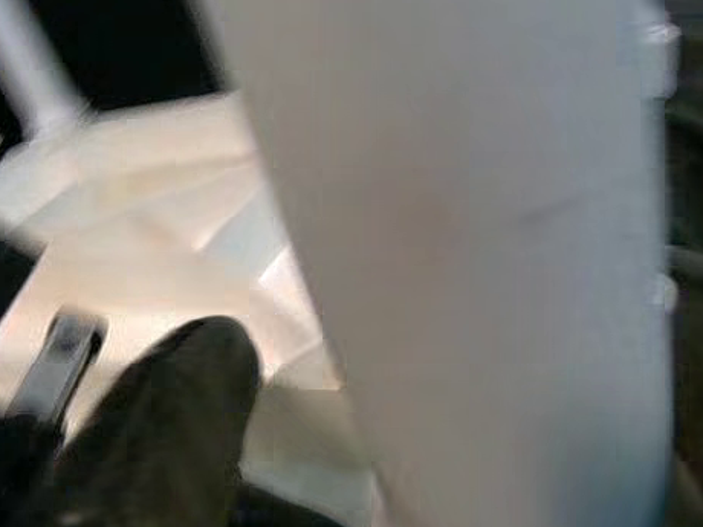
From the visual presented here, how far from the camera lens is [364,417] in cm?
7.3

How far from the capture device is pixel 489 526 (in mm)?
68

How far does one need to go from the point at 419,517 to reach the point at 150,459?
0.031 metres

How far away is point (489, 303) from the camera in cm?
5.6

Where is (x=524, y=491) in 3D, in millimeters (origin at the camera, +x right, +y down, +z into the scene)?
(18, 24, 66)

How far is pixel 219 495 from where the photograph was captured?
0.072m

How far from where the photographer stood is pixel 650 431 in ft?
0.218

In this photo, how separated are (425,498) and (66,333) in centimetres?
9.8

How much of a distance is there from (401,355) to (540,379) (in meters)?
0.014

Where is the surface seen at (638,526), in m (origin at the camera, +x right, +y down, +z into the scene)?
(0.033, 0.030, 0.070)

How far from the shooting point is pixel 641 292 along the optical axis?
60 mm

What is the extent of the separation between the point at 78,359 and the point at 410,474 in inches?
3.62

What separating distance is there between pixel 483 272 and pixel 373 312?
1.2cm

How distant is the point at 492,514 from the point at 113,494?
0.039 meters

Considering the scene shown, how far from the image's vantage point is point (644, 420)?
0.066 metres

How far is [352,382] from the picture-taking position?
0.233ft

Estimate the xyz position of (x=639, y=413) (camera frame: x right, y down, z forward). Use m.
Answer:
(0.030, 0.016, 0.065)

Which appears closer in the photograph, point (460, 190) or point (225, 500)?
point (460, 190)

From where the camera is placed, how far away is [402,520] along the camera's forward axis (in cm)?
7.7
